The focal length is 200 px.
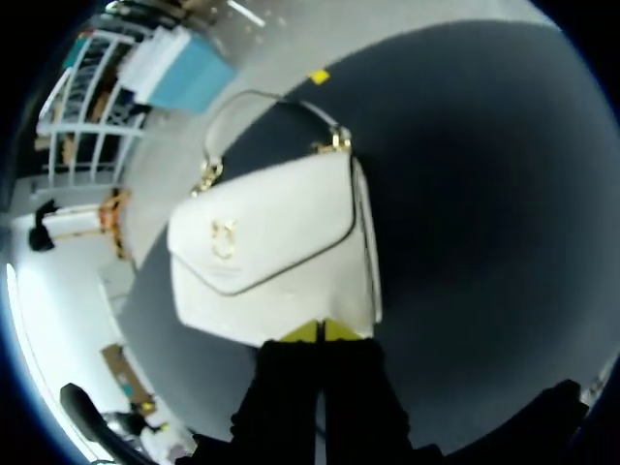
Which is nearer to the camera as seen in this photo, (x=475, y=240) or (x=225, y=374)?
(x=475, y=240)

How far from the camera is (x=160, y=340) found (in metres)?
0.364

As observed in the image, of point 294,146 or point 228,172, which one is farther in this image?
point 228,172

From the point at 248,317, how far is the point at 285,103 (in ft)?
0.638

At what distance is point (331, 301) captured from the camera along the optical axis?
112 millimetres

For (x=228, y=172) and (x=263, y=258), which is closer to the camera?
(x=263, y=258)

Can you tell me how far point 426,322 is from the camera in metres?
0.148

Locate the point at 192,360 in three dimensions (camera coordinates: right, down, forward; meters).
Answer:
(-0.255, 0.241, 0.304)

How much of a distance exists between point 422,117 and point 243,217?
0.516 ft

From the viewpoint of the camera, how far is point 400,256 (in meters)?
0.152

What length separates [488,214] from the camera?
4.75 inches

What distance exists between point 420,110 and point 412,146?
35mm

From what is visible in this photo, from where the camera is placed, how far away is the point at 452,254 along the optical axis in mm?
136

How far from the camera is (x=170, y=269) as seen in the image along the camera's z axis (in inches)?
10.90

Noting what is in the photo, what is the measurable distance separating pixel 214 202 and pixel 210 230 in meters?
0.021

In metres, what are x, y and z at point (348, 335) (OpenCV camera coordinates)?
(0.015, 0.050, 0.100)

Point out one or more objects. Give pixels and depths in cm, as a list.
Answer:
- handbag (272,243): 12.0 cm

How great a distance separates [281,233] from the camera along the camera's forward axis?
11.8 centimetres
